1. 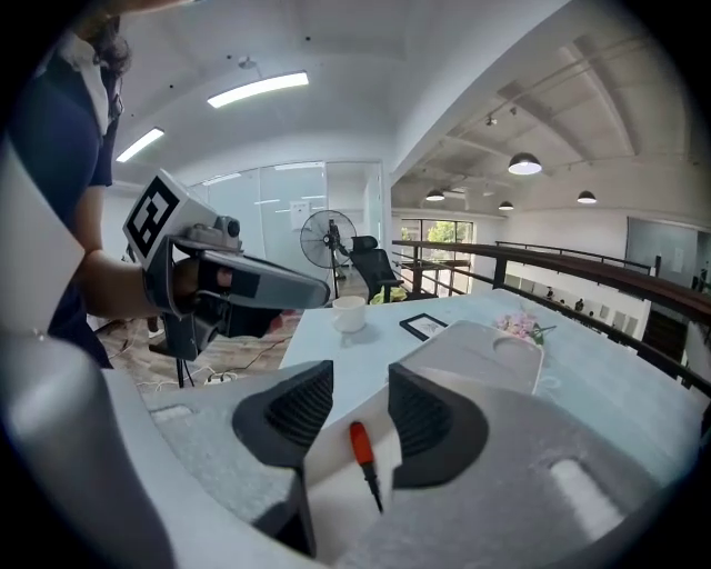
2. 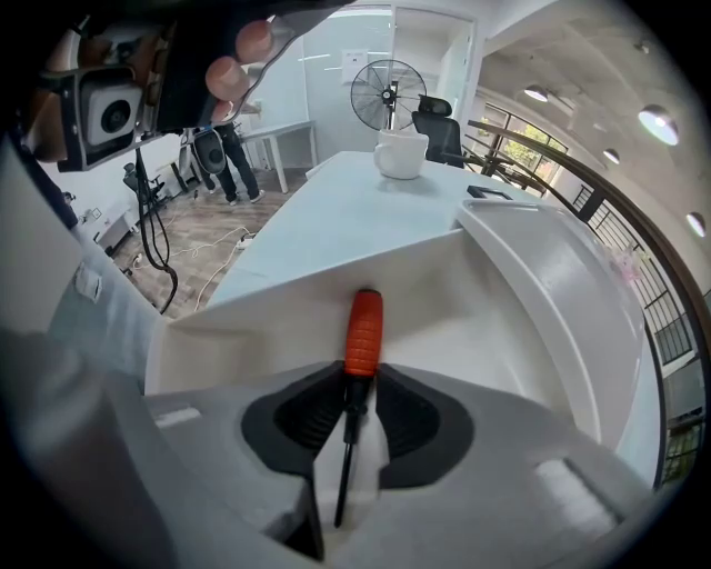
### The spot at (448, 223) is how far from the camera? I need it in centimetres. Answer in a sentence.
The spot at (448, 223) has a depth from the camera of 24 cm.

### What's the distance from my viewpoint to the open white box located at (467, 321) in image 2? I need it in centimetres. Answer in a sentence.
Looking through the camera, the open white box located at (467, 321) in image 2 is about 13 cm away.

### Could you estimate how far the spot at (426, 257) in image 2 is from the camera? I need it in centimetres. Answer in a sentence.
The z-distance from the camera to the spot at (426, 257) in image 2 is 11 cm.

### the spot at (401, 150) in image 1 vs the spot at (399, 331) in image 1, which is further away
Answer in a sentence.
Between the spot at (401, 150) in image 1 and the spot at (399, 331) in image 1, the object deeper in the scene is the spot at (401, 150) in image 1.

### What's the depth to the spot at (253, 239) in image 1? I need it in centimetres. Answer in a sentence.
The distance between the camera and the spot at (253, 239) in image 1 comes out to 276 cm.

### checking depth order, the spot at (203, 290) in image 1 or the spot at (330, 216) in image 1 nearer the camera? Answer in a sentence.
Weighing the spot at (203, 290) in image 1 against the spot at (330, 216) in image 1 for camera distance, the nearer is the spot at (203, 290) in image 1.

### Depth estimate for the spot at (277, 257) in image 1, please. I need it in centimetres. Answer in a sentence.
Seen from the camera, the spot at (277, 257) in image 1 lies at a depth of 287 cm.

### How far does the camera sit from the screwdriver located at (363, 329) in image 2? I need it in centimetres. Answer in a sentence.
From where the picture was taken, the screwdriver located at (363, 329) in image 2 is about 11 cm away.

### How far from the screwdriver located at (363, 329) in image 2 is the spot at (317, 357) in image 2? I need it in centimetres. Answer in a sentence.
The 3D distance between the spot at (317, 357) in image 2 and the screwdriver located at (363, 329) in image 2 comes to 5 cm.

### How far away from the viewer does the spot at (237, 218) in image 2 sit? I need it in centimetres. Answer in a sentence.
The depth of the spot at (237, 218) in image 2 is 151 cm.

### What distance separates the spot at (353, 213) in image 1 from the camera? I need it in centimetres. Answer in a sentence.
The picture puts the spot at (353, 213) in image 1 at a depth of 314 cm.

